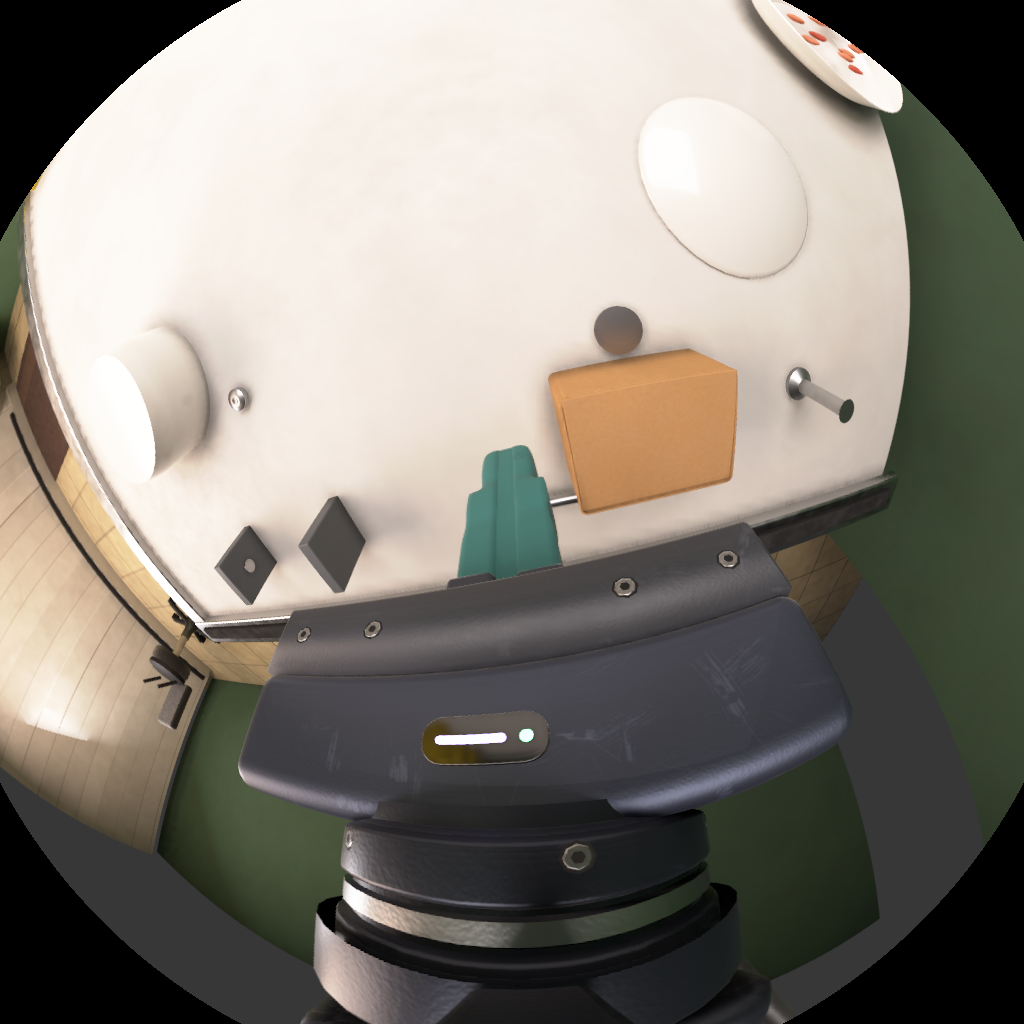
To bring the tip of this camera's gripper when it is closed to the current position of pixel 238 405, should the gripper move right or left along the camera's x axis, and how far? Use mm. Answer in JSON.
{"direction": "left", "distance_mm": 446}

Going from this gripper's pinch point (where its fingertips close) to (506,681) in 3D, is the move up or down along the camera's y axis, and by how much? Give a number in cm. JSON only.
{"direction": "down", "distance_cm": 4.5}

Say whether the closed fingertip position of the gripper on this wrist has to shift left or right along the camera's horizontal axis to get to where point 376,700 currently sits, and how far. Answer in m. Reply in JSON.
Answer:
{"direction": "left", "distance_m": 0.023}

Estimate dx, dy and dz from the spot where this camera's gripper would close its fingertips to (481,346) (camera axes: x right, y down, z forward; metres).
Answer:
(-0.040, -0.200, 0.274)

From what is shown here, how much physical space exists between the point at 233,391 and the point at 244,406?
33 mm

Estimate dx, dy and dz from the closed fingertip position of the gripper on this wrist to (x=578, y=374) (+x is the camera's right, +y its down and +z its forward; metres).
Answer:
(0.084, -0.153, 0.258)

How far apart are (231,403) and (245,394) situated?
0.105 ft

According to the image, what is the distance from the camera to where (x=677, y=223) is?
0.304m

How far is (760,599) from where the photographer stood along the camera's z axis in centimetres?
4.7

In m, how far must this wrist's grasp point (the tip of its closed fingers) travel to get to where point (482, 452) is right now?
0.377

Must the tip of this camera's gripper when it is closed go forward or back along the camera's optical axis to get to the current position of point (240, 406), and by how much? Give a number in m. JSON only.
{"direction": "forward", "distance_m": 0.280}

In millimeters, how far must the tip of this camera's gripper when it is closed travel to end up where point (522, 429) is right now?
362

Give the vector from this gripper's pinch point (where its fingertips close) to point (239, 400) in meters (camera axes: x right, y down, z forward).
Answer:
(-0.440, -0.161, 0.272)

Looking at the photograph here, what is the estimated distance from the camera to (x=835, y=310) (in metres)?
0.342

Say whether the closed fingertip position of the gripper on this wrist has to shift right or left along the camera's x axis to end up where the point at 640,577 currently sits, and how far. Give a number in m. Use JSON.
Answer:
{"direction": "right", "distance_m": 0.023}

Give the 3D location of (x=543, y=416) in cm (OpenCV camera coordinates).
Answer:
(4.5, -13.7, 48.7)

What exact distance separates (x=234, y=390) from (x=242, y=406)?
0.103ft

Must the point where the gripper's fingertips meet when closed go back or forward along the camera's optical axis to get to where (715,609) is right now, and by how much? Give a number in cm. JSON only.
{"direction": "back", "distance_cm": 10.2}

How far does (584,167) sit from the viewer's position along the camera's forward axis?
0.903ft

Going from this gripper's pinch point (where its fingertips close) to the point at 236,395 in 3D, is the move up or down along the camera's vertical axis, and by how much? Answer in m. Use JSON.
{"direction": "up", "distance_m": 0.169}
